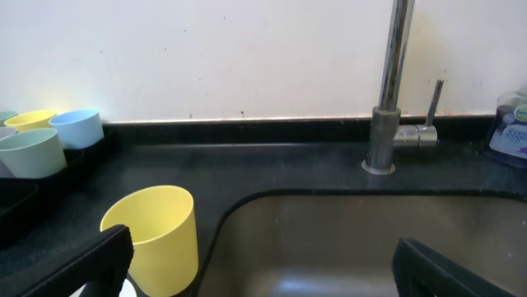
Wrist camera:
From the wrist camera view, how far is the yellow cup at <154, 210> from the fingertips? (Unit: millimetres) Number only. 206
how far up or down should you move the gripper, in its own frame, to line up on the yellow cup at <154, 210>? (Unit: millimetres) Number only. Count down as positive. 105
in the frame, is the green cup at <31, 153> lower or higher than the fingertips Higher.
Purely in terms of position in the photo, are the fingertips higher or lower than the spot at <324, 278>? Higher.
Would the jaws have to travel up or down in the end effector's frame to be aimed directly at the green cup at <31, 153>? down
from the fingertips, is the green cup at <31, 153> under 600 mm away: Yes.
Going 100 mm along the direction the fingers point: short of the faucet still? Yes.
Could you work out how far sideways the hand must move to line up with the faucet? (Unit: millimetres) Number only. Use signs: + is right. 174
